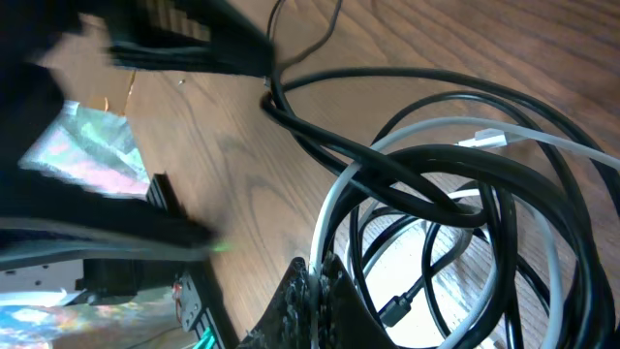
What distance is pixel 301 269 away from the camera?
0.083 metres

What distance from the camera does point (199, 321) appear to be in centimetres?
43.6

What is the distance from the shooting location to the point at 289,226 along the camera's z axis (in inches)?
14.28

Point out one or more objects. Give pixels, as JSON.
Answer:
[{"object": "white cable", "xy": [321, 223]}]

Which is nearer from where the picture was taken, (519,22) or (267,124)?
(519,22)

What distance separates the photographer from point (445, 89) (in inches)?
9.89

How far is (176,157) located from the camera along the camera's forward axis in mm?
593

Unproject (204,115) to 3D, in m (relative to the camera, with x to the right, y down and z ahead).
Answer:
(-0.172, -0.097, 0.529)

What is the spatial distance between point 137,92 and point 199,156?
40.1 cm

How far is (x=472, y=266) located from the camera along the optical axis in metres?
0.227

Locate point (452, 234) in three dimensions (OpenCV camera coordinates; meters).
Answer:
(0.110, 0.046, 0.237)

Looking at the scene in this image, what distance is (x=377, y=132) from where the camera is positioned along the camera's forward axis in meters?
0.292

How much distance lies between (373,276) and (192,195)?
0.367 meters

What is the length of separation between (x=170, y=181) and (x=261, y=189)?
28.7 centimetres

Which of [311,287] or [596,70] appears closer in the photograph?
[311,287]

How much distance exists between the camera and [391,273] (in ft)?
0.880

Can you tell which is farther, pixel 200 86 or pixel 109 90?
pixel 109 90

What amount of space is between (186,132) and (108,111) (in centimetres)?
43.8
